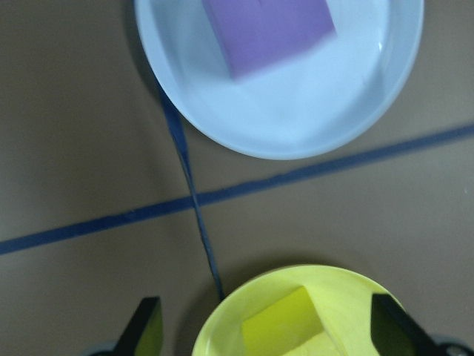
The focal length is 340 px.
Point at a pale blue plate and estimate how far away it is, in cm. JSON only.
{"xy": [296, 126], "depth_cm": 25.7}
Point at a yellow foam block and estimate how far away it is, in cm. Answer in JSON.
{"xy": [285, 326], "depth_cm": 26.6}
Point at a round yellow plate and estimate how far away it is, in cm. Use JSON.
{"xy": [311, 297], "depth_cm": 28.4}
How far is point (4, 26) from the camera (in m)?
0.241
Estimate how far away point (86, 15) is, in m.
0.241
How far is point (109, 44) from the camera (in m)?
0.245
